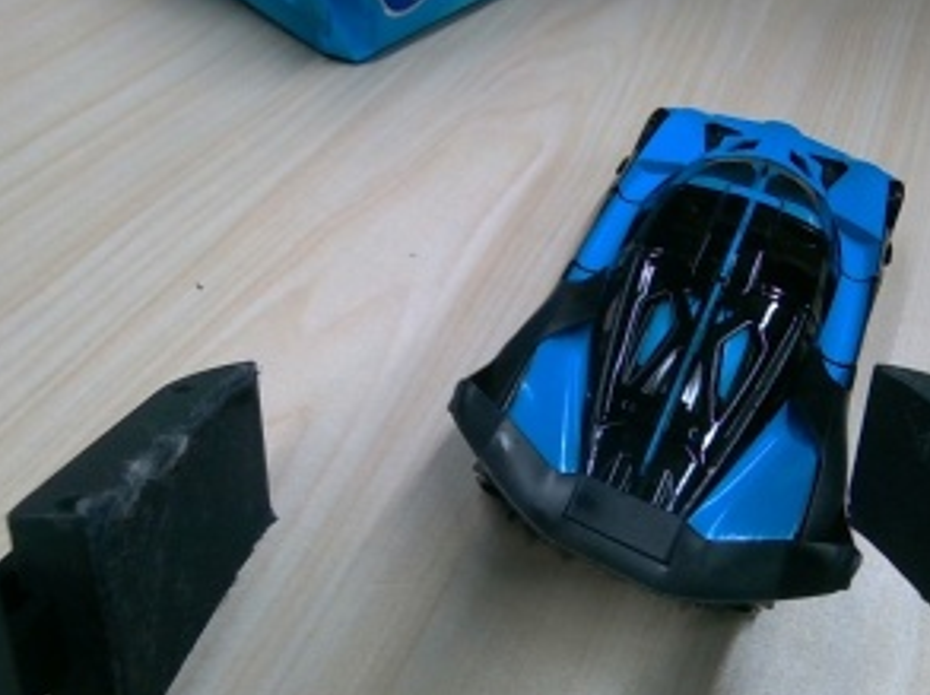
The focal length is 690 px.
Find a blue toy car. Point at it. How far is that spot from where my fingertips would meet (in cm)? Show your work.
Where the fingertips would meet: pixel (557, 395), depth ≈ 11.4 cm
Blue toy car: pixel (706, 363), depth ≈ 12.8 cm
Ahead = object depth − fingertip depth = 12.8 − 11.4 = 1.4 cm
Right of the fingertips ≈ 2.9 cm
Down from the fingertips ≈ -0.5 cm
Distance = √(ahead² + right² + down²) = √(1.4² + 2.9² + (-0.5)²) = 3.3 cm
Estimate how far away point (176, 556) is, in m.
0.071
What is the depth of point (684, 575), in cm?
10.2
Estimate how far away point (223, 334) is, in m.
0.167
